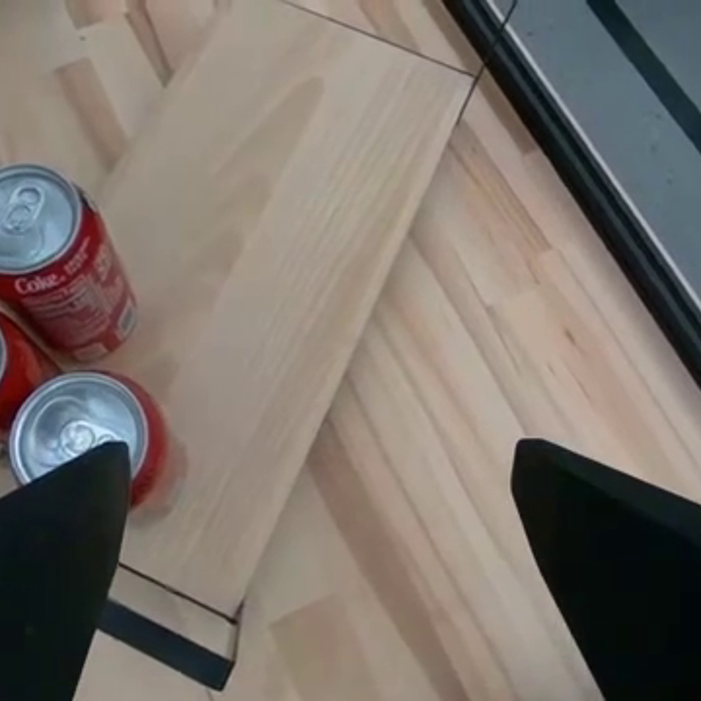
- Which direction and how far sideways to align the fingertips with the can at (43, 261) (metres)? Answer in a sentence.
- The arm's lateral step to align the jaws with the can at (43, 261) is 0.110 m left.
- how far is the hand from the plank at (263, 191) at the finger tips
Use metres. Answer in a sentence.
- The gap from the gripper tips to the plank at (263, 191) is around 0.343 m.
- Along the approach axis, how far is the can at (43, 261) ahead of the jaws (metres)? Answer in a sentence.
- The along-axis distance from the fingertips to the can at (43, 261) works out to 0.176 m.
